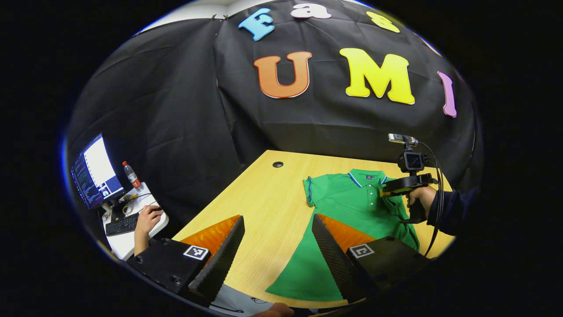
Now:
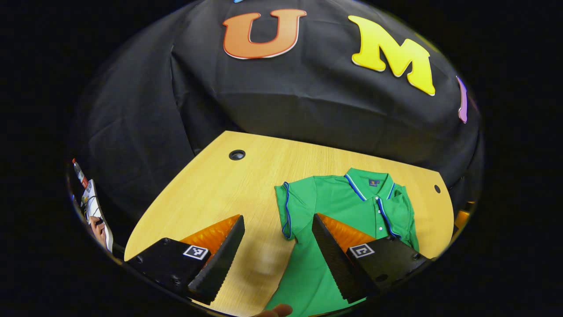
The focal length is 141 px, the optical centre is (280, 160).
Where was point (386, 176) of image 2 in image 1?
[380, 172]
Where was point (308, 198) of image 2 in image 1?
[323, 185]
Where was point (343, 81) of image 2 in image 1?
[341, 111]
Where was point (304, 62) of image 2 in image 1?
[315, 98]
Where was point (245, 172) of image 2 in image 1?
[284, 173]
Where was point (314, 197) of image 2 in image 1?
[326, 185]
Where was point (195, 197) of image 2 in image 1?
[253, 188]
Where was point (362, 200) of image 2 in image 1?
[358, 187]
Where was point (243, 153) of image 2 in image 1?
[281, 163]
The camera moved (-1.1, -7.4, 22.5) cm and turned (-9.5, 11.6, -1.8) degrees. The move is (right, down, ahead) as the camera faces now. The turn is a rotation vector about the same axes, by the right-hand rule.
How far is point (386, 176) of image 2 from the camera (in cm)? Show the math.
In image 1: (380, 172)
Lens distortion: too large to triangulate
Depth ≈ 35.0 cm
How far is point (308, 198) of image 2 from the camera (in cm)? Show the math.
In image 1: (323, 185)
Lens distortion: too large to triangulate
Depth ≈ 30.7 cm
